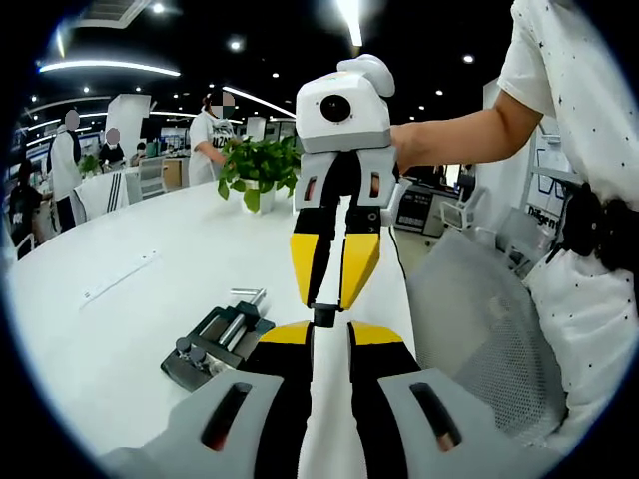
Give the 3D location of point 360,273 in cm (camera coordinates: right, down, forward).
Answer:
(2.1, 2.6, 12.4)

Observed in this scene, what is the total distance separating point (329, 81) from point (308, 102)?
0.079 feet

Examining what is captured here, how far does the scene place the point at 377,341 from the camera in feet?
0.274

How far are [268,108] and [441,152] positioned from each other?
21.063 feet

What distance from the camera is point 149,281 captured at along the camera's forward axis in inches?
12.46

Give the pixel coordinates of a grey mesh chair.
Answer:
(479, 329)

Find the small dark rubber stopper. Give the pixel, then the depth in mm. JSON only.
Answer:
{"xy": [322, 314], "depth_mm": 122}

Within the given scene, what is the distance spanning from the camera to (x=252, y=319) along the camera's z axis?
0.265m

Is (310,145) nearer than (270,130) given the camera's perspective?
Yes

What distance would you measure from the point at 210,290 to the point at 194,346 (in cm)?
18.3

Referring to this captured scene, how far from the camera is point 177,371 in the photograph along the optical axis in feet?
0.483

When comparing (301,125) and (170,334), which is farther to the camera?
(170,334)

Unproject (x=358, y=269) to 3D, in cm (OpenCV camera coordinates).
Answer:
(2.0, 2.3, 12.6)

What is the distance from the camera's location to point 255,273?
424 millimetres

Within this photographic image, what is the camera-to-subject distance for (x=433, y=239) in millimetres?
2859

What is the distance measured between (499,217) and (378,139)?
2.466m

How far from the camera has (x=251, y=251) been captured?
0.506m

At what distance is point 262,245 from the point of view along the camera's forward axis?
54.8 cm

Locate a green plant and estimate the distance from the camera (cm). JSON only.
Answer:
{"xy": [255, 166], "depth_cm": 69.6}

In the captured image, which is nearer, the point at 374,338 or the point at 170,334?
the point at 374,338
